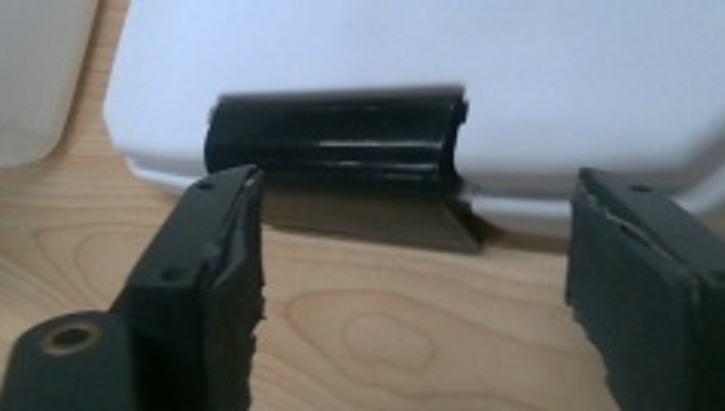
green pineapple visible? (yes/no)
no

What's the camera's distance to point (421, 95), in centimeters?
roughly 13.4 centimetres

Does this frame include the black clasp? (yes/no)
yes

